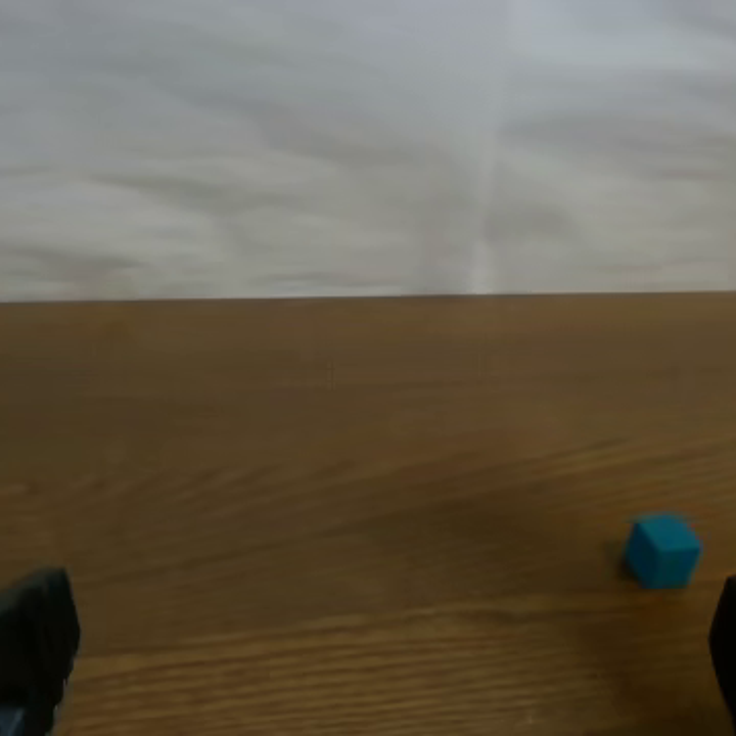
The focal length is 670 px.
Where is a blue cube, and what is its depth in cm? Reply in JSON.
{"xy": [661, 553], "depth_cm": 33.7}
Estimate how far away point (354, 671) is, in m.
0.289
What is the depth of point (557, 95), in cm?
60.7
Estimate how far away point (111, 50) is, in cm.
51.4
